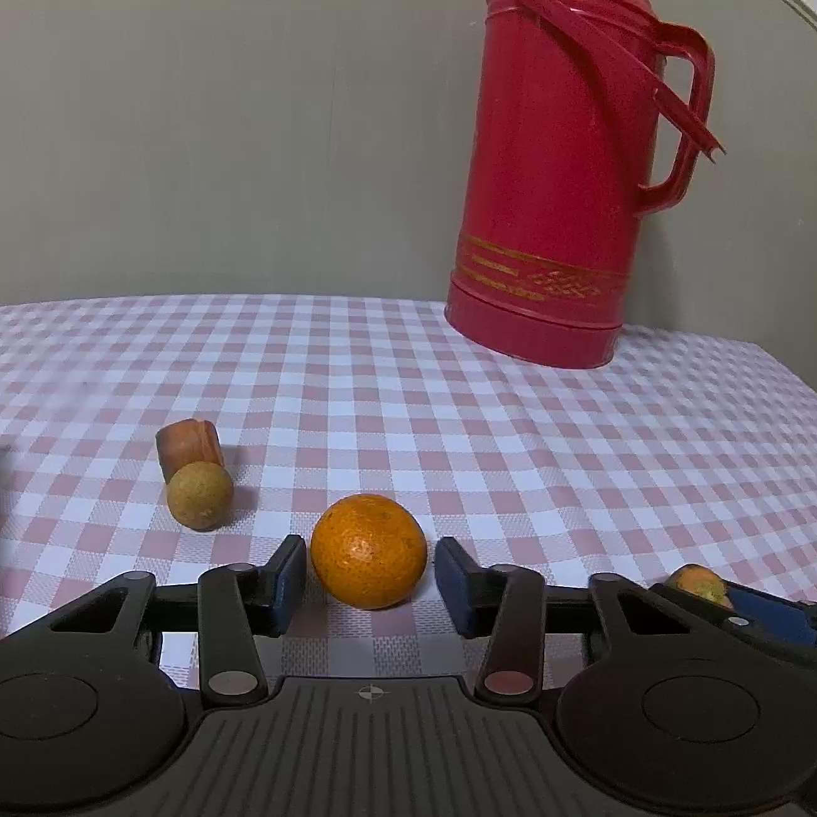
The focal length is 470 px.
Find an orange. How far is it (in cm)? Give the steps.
Pixel: (366, 548)
Endpoints: (317, 522), (417, 579)
Span in the image = sqrt((417 - 317)**2 + (579 - 522)**2) = 115 px
Physical span ~ 3.7 cm
Distance = focal length * physical span / span in the image = 470 * 3.7 / 115 = 15.1 cm
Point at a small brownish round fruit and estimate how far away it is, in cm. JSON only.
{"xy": [198, 492], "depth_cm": 16.3}
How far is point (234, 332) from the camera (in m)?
0.33
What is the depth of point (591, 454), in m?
0.24
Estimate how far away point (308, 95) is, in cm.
33.2
